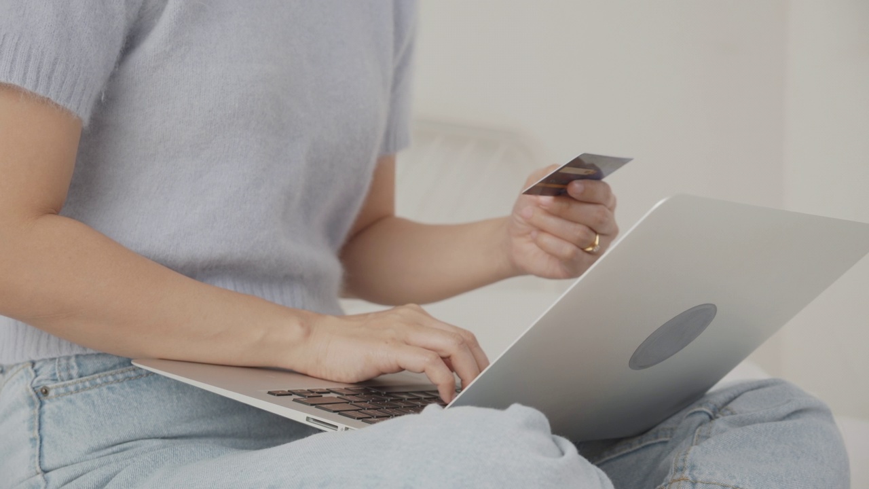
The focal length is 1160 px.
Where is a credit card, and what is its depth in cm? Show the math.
Location: (576, 173)
Edges: (522, 192), (633, 158)
Size in the image = sqrt((633 - 522)^2 + (192 - 158)^2) = 116 px
Real size: about 8.3 cm
Distance from the camera = focal length * real size / size in the image = 1160 * 8.3 / 116 = 83.0 cm
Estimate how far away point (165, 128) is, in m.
0.852
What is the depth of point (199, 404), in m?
0.842
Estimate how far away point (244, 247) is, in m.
0.885
